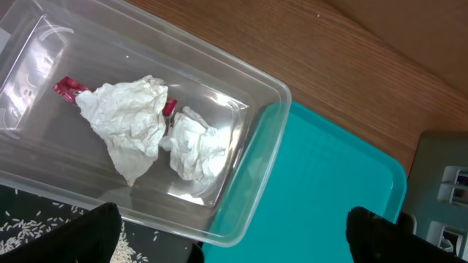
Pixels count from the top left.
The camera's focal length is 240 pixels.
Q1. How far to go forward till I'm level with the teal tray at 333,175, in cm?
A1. Around 25.5 cm forward.

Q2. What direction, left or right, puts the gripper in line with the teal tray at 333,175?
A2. Right, that's it.

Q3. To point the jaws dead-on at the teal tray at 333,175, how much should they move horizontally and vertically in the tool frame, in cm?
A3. It's 16.8 cm right and 17.0 cm down.

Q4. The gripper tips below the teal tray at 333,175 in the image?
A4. Yes.

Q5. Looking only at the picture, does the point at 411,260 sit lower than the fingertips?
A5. Yes.

